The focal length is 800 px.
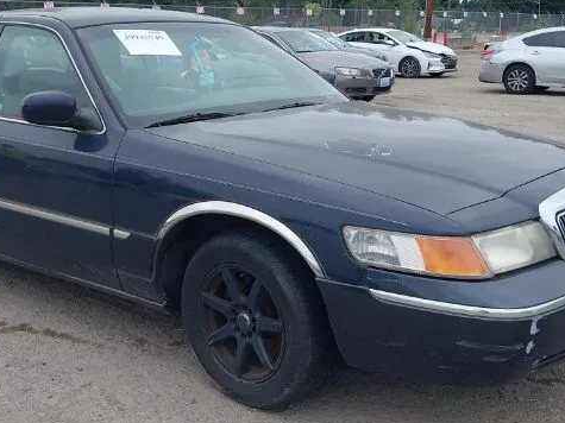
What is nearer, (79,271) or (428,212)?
(428,212)

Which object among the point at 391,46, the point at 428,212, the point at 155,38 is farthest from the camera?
the point at 391,46

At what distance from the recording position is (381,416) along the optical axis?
11.1 feet

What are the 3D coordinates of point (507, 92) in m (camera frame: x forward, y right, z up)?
(18.17, 4.98, 2.67)

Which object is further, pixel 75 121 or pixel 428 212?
pixel 75 121

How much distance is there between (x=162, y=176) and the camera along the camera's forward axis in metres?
3.37

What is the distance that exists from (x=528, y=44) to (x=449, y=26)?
2648 centimetres

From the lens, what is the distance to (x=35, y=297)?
15.1 feet

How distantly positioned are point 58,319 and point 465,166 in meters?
2.35

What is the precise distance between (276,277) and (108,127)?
1.15m

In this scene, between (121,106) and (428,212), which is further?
(121,106)

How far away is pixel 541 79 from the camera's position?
57.2ft

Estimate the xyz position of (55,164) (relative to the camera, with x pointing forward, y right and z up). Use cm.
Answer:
(376, -109, 23)

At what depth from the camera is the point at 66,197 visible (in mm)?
3736

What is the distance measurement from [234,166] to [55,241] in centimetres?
117

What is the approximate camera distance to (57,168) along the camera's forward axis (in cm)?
375

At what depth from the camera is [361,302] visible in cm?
288

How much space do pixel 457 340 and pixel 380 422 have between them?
72cm

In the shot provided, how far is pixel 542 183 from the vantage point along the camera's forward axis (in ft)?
10.4

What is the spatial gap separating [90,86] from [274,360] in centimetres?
157

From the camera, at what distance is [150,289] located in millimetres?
3560

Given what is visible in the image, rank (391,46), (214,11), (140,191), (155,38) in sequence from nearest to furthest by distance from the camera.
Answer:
(140,191) < (155,38) < (391,46) < (214,11)

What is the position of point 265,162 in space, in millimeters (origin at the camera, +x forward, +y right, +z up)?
(3198, -68, 198)
